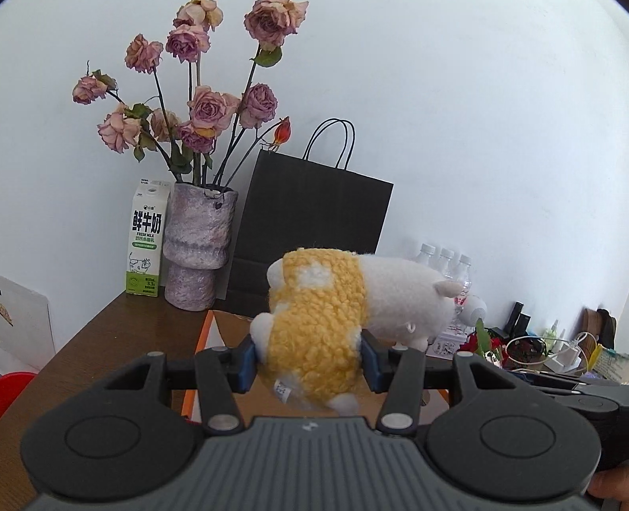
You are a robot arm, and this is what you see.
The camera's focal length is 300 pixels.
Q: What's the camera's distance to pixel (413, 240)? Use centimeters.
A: It's 67.6 centimeters away.
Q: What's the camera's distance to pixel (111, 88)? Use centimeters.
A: It's 36.7 centimeters away.
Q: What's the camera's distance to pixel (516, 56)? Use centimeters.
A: It's 57.8 centimeters away.
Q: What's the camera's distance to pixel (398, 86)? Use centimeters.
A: It's 58.3 centimeters away.
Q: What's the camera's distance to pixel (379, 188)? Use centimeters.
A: It's 51.8 centimeters away.
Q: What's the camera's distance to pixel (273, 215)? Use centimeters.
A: It's 52.1 centimeters away.
